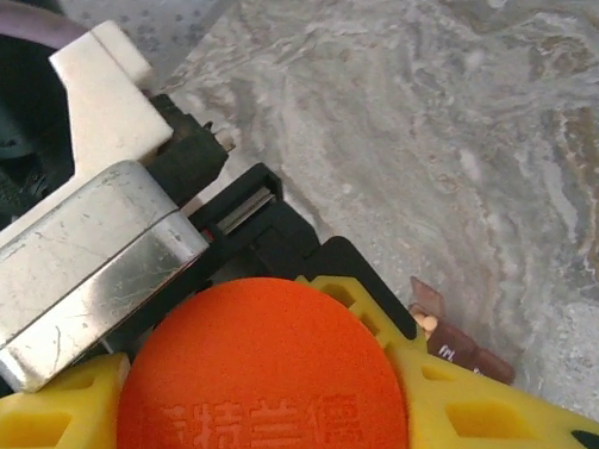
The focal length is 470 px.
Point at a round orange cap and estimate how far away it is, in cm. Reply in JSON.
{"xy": [259, 388], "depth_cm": 7.7}
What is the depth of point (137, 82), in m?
0.095
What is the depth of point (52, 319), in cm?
7.5
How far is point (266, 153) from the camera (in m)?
0.538
